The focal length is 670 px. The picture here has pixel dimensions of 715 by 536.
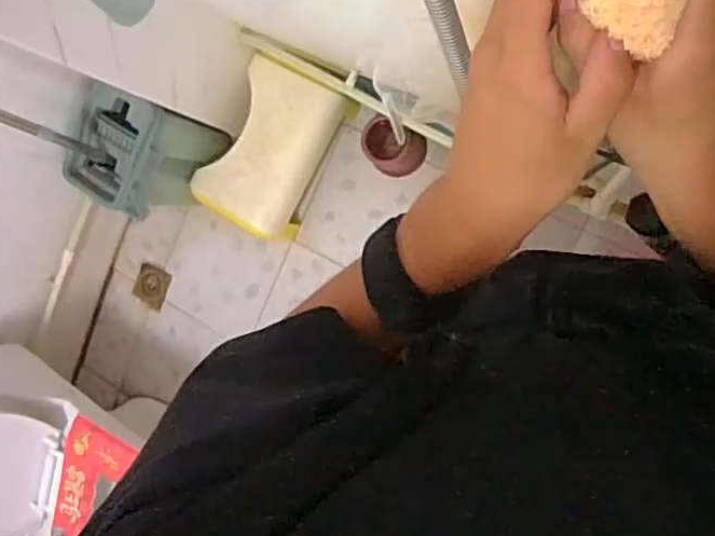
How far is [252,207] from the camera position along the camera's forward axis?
1.444 metres

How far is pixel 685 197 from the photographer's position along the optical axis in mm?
278

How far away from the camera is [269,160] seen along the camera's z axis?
4.763ft

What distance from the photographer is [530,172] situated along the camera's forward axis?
0.271 meters

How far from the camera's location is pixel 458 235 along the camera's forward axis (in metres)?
0.308

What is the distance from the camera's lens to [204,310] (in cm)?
170.6

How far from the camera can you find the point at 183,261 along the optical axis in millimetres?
1740

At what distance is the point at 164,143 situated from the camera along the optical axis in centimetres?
135.7

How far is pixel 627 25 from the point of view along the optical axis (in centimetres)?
22.6
